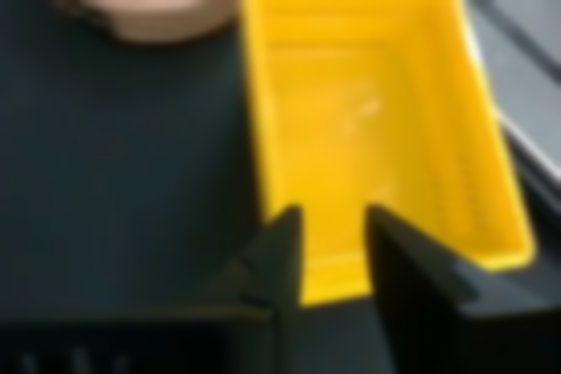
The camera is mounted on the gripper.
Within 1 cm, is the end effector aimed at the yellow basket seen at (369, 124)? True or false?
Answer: False
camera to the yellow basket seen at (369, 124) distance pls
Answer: 25.9 cm
